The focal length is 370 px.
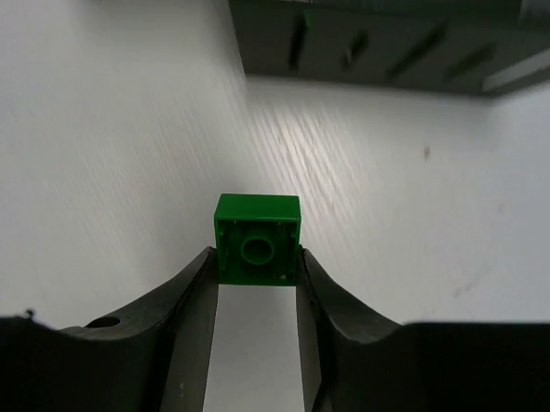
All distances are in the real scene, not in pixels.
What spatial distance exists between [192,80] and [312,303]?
0.225m

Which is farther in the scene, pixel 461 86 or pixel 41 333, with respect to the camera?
pixel 461 86

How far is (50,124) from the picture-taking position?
27.1 centimetres

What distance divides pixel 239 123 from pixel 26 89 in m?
0.159

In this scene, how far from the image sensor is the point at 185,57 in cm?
26.9

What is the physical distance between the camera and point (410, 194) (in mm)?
279

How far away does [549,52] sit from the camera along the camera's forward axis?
0.171 meters

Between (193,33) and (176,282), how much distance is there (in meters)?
0.223

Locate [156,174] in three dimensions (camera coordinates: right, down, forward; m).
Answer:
(-0.089, -0.024, 0.275)

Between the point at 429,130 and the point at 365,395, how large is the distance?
26.1 centimetres

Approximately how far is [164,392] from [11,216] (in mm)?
272

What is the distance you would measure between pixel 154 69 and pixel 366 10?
175 mm

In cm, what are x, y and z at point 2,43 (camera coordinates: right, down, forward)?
(-19.9, -11.9, 26.6)

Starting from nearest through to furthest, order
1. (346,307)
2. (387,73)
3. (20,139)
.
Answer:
(346,307) → (387,73) → (20,139)

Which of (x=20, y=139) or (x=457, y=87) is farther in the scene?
(x=20, y=139)

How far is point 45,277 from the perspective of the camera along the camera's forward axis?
0.279 metres

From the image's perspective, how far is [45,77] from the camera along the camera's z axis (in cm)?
26.8

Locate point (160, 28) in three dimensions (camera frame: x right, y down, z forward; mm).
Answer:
(-83, -129, 267)

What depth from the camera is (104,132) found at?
27.2 cm

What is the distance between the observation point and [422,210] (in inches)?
11.04

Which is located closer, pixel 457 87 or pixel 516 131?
pixel 457 87

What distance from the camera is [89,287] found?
280mm

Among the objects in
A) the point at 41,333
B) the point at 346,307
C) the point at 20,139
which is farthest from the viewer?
the point at 20,139
